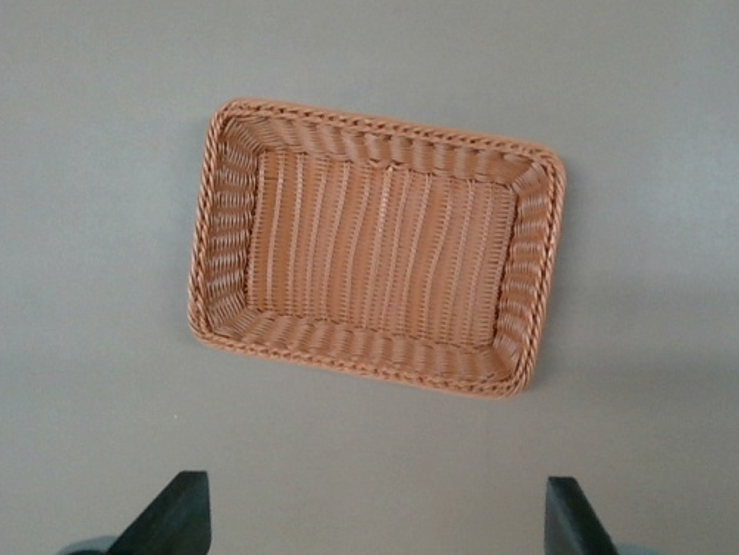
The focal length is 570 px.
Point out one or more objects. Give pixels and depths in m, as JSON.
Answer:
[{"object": "empty brown basket", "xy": [382, 247], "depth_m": 0.610}]

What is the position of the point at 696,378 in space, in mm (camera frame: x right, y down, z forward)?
(347, 107, 577)

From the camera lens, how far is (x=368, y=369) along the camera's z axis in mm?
563

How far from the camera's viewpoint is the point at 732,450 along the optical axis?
0.577m

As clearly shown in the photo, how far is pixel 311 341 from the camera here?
1.949ft

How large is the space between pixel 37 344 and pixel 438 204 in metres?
0.480

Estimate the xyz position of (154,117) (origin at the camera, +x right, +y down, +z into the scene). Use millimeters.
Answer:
(-230, -172, 635)

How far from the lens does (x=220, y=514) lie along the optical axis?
0.661 meters

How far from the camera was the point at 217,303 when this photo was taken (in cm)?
60.1

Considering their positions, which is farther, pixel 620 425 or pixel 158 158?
pixel 158 158

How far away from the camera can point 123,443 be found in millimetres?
670

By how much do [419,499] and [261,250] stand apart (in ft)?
1.067

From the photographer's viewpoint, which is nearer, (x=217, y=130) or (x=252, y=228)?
(x=217, y=130)

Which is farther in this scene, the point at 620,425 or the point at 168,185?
the point at 168,185

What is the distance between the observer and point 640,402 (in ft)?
1.924

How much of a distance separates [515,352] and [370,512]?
0.824 feet

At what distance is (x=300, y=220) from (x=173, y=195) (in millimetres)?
143

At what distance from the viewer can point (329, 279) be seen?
62.1cm
